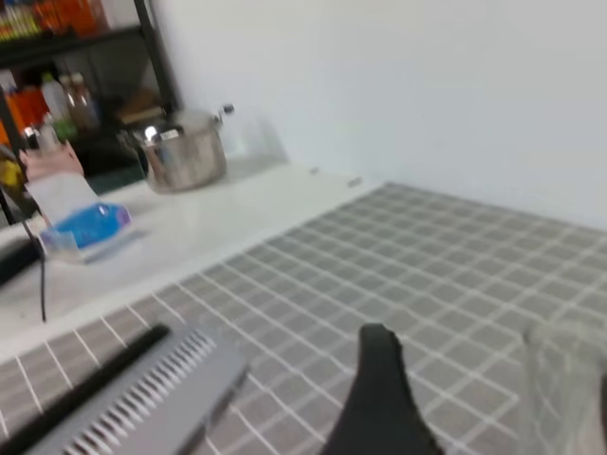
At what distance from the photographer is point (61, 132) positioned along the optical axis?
1.990 metres

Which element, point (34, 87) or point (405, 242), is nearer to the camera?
point (405, 242)

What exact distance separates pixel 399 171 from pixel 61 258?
0.632 metres

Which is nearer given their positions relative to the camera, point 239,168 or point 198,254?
point 198,254

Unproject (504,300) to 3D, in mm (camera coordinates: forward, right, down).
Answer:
(659, 240, 64)

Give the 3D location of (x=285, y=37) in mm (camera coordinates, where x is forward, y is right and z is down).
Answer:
(1197, -17, -427)

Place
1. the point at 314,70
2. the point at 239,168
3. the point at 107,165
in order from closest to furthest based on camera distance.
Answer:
the point at 314,70 → the point at 239,168 → the point at 107,165

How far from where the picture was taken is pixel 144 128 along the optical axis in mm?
1323

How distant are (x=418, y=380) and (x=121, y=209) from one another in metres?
0.765

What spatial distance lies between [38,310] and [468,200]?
27.06 inches

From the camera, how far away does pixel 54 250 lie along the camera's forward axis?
3.433 ft

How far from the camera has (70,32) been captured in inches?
82.58

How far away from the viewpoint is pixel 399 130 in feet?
3.341

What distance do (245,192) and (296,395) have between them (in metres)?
0.693

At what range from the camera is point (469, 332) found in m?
0.616

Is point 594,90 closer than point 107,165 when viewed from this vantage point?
Yes

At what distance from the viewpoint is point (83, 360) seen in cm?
70.6

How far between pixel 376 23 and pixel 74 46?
1311 millimetres

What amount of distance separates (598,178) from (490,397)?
14.96 inches

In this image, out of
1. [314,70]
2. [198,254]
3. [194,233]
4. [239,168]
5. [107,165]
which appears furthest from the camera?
[107,165]

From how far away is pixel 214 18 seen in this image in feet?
4.625

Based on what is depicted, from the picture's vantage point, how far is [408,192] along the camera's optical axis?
1.024 meters

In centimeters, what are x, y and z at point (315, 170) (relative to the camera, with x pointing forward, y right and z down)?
(126.0, 4.9, -16.2)
